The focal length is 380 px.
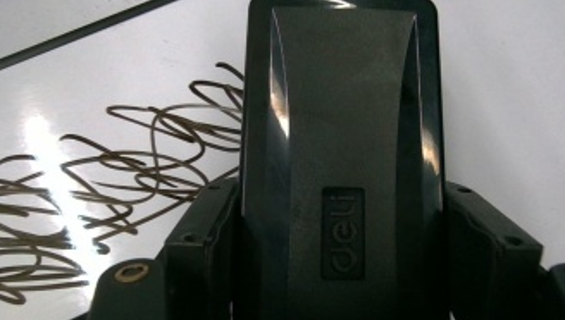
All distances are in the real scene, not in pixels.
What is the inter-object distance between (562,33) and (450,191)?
0.106 m

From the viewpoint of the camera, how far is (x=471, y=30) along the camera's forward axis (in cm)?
13.6

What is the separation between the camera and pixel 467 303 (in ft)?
0.224

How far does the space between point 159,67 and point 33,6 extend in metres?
0.047

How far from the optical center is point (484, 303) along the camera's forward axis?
6.3cm

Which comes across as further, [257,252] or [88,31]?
[88,31]

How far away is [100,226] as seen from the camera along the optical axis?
11.1 centimetres

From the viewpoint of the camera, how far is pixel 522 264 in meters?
0.059

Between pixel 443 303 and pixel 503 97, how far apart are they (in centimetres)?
9.0

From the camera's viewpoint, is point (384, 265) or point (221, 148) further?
point (221, 148)

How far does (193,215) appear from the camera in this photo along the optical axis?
7.4 centimetres

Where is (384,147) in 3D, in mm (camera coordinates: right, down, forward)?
(22, -3, 79)

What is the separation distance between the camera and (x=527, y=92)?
0.133 metres

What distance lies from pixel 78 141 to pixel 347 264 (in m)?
0.089

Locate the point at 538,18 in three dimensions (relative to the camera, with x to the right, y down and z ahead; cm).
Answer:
(9.7, -5.4, 13.9)

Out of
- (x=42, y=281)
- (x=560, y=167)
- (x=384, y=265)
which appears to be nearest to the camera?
(x=384, y=265)

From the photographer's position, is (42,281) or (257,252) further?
(42,281)

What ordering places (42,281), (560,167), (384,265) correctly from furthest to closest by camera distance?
(560,167) > (42,281) > (384,265)

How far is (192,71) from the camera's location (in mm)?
123

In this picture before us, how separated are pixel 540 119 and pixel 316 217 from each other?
0.104 m

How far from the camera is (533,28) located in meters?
0.138

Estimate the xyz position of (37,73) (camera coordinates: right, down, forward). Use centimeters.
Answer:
(-7.6, -2.7, 12.0)

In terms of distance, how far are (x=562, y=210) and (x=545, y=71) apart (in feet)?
0.168
